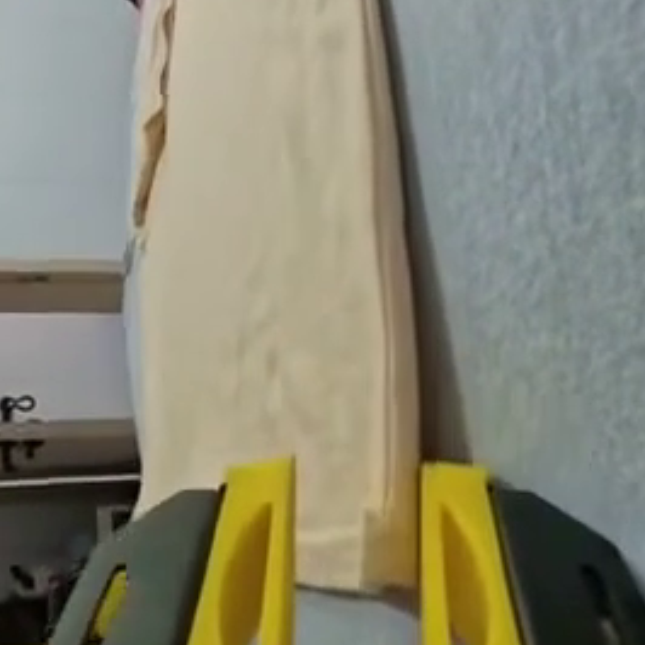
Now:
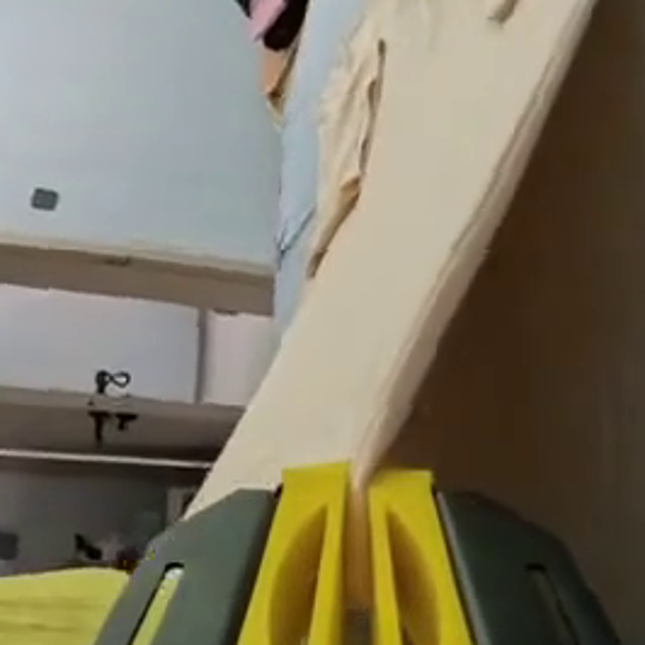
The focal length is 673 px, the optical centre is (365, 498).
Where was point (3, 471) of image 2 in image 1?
out of view
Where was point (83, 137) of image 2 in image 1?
out of view
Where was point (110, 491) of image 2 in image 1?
[43, 514]
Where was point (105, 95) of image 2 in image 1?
[7, 107]
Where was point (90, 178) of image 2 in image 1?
out of view
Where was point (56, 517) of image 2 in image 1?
out of view
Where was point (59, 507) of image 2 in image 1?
out of view
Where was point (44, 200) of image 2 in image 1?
out of view
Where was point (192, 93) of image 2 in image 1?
[96, 94]
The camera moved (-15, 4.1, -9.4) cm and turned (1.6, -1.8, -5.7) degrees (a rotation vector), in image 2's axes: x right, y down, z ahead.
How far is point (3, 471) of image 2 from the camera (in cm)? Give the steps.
Match in image 1: out of view, so can't triangulate
Estimated depth ≈ 237.7 cm
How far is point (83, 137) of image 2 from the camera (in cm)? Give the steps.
Match in image 1: out of view, so can't triangulate
Estimated depth ≈ 270.4 cm
